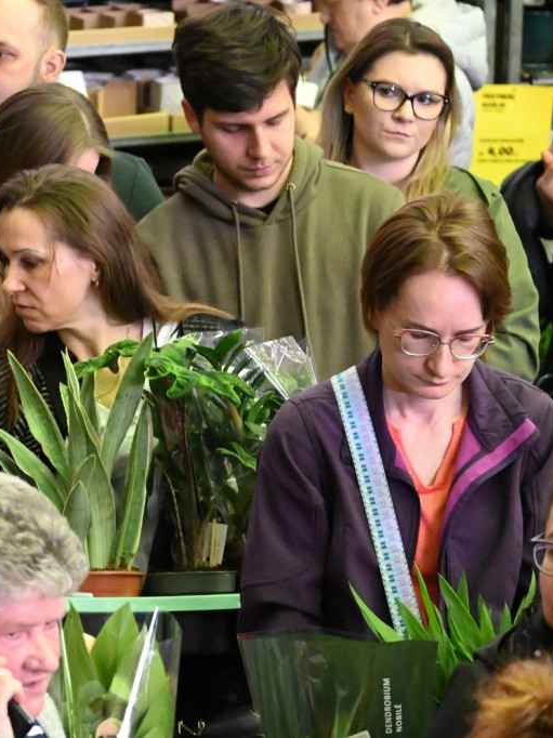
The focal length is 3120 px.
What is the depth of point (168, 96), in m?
10.914
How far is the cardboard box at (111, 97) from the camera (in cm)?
1090.6
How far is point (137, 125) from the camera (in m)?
10.812
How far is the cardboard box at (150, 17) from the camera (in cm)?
1120.3
